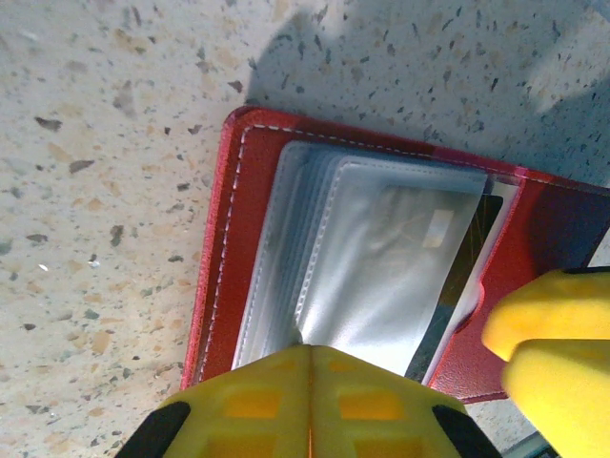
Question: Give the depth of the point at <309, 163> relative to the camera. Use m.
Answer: Maybe 0.074 m.

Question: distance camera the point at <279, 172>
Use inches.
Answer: Its depth is about 2.9 in.

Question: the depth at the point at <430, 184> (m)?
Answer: Its depth is about 0.091 m.

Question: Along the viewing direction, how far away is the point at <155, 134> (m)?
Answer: About 0.065 m from the camera.

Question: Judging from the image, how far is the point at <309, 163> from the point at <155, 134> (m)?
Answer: 0.029 m or so.

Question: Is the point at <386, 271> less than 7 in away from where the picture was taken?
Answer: Yes.

